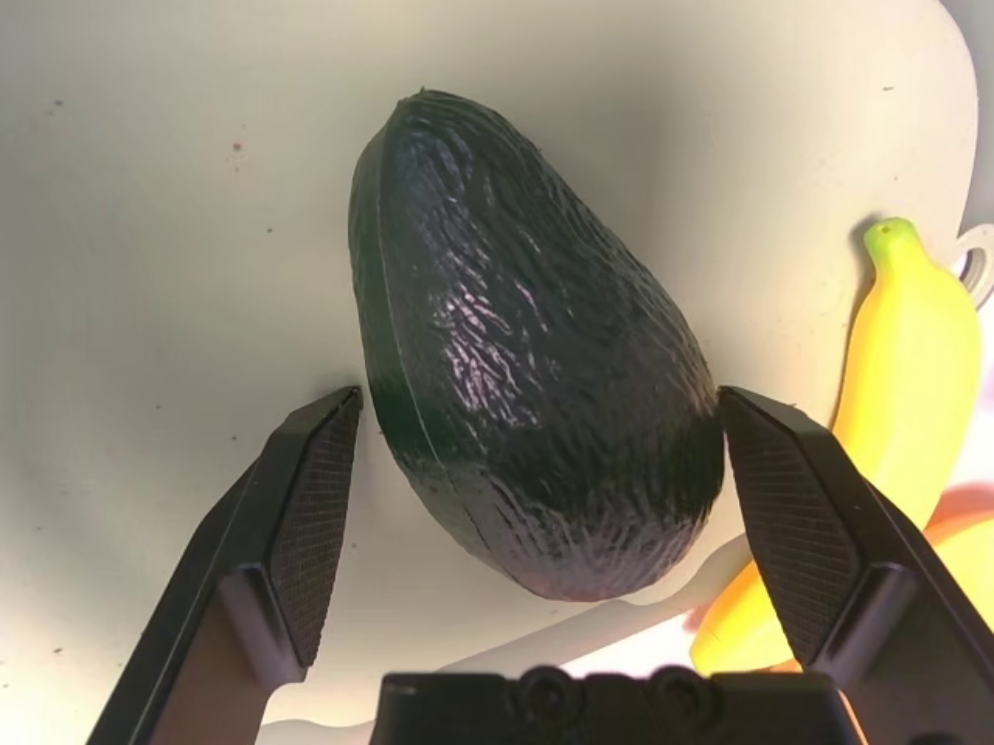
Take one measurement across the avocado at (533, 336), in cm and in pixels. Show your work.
Real size: about 5.3 cm
Opposite edges: (396, 462), (627, 251)
Size in the image = sqrt((627 - 396)^2 + (462 - 251)^2) = 313 px
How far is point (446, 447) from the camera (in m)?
0.094
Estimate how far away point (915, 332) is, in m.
0.174
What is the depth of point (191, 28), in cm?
10.0
